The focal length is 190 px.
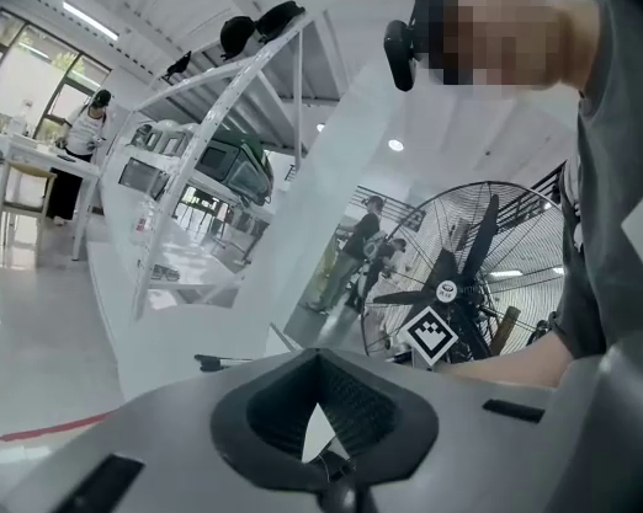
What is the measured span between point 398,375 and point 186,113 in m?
1.711

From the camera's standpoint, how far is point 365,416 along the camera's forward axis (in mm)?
64

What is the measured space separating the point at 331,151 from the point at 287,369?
0.887 m

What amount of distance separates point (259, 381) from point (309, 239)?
722 millimetres

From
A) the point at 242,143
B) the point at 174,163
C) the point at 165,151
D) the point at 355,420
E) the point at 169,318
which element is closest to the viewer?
the point at 355,420

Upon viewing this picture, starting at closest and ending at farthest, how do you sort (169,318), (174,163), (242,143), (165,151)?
(169,318), (174,163), (242,143), (165,151)

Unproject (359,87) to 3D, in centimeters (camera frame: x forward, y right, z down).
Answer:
(78.0, 20.9, -90.4)

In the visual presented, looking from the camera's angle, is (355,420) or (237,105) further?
(237,105)

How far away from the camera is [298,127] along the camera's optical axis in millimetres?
725

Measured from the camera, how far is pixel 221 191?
60.3cm

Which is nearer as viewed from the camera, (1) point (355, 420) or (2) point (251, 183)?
(1) point (355, 420)

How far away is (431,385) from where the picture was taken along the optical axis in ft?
0.197

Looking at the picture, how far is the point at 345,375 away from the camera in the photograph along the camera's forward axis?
76 mm

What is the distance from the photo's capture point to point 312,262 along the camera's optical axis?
91.1cm

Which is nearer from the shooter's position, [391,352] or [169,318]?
[391,352]

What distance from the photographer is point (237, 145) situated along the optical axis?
0.608 metres

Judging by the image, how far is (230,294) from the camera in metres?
0.864

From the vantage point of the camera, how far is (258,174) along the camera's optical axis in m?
0.720

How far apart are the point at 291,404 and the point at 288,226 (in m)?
0.763

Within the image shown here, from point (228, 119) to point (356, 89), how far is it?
30.88 inches

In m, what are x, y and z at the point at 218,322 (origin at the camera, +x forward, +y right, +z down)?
(0.474, -0.295, 0.193)

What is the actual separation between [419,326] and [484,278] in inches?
15.78

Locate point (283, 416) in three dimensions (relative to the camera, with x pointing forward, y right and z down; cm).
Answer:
(7.0, -1.7, 7.5)
